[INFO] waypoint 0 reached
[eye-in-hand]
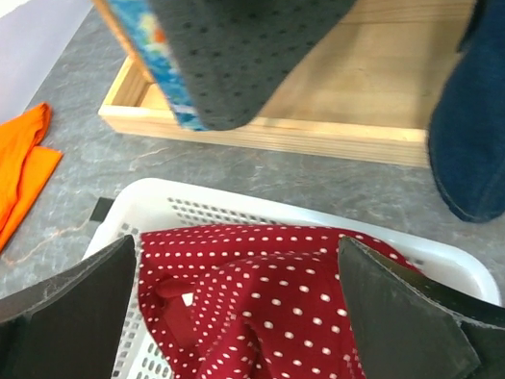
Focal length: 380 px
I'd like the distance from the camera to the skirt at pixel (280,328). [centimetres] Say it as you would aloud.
Twenty-four centimetres
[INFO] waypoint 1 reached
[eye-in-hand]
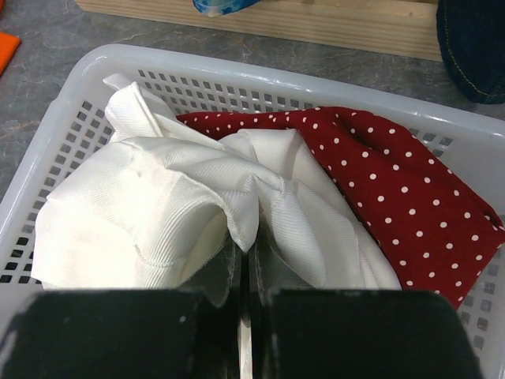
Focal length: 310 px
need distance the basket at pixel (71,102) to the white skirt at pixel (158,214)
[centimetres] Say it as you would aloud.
Nineteen centimetres
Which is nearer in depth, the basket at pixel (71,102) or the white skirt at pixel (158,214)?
The white skirt
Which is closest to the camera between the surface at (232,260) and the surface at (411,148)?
The surface at (232,260)
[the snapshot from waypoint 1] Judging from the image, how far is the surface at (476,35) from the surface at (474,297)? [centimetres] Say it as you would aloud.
Eighteen centimetres
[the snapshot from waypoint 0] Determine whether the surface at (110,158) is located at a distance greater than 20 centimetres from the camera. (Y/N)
Y
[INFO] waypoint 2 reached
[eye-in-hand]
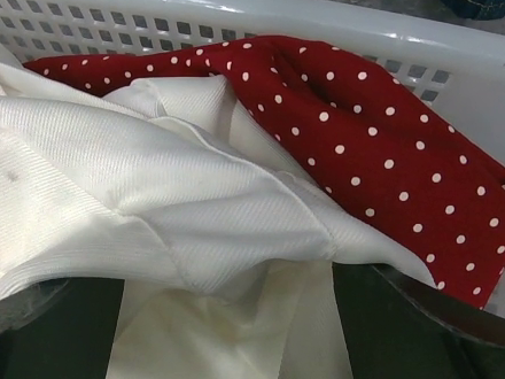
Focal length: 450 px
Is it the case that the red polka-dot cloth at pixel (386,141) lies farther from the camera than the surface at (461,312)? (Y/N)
Y
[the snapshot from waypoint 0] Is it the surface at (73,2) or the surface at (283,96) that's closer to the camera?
The surface at (283,96)
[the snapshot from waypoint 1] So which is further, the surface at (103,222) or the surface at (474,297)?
The surface at (474,297)
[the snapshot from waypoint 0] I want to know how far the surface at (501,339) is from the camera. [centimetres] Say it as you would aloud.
Six centimetres
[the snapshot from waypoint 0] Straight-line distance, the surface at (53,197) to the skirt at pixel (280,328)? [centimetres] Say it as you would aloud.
Forty-six centimetres
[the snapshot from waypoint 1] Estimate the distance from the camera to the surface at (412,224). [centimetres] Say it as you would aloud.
Sixteen centimetres
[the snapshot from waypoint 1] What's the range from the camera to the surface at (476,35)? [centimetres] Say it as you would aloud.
Twenty-two centimetres
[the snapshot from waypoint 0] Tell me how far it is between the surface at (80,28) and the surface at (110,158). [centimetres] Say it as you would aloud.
Thirty-seven centimetres
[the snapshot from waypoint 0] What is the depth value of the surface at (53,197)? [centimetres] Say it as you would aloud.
Fifty-seven centimetres
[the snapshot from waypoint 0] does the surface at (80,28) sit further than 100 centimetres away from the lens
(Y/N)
N
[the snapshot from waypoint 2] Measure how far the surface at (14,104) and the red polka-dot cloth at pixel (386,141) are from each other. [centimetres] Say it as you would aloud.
Twelve centimetres
